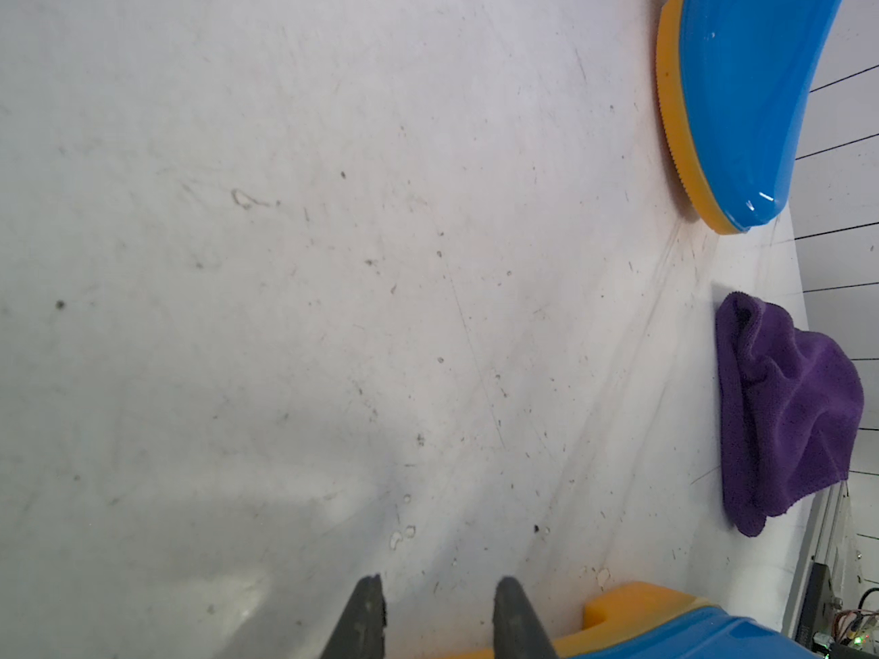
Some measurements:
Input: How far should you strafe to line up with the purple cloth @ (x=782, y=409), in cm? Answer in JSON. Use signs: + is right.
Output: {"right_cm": 21}
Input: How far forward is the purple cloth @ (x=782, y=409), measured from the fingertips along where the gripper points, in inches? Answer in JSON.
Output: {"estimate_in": 6}
